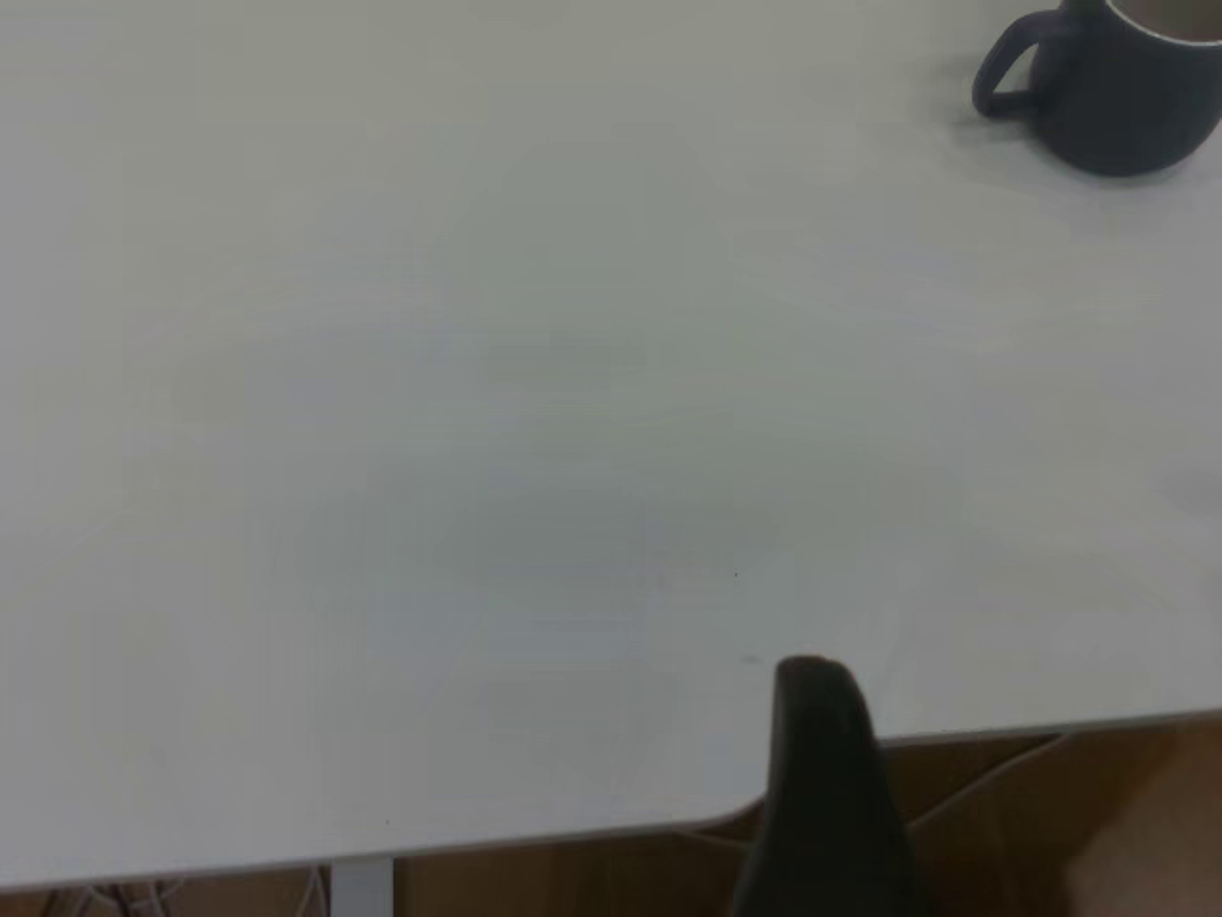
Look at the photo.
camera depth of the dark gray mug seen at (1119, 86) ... 529 mm
